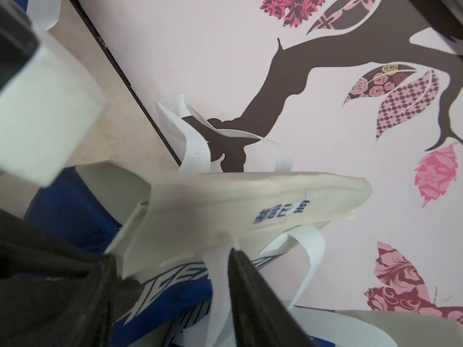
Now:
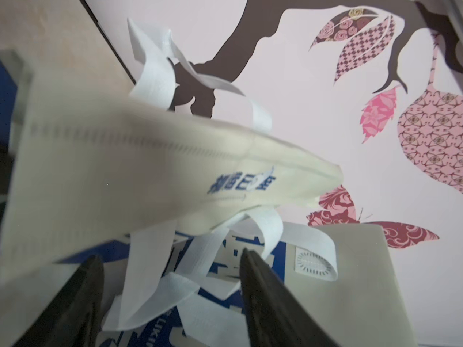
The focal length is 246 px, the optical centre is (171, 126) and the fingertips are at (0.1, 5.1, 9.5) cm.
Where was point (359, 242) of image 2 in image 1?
[430, 343]
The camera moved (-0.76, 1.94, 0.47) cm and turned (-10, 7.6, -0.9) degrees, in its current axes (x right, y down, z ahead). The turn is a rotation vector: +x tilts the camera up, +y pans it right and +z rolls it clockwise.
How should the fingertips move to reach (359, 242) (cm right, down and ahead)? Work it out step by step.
Match in image 1: (430, 343)
Lens distortion: small, but non-square pixels can throw off triangulation
Depth by eye ≈ 20.0 cm
Right of the camera ≈ 15.3 cm
Down from the camera ≈ 8.8 cm
Offset = (right, down, depth) - fingertips = (15.3, 8.8, 20.0) - (0.1, 5.1, 9.5) = (15.2, 3.7, 10.5) cm
Between the fingers? no
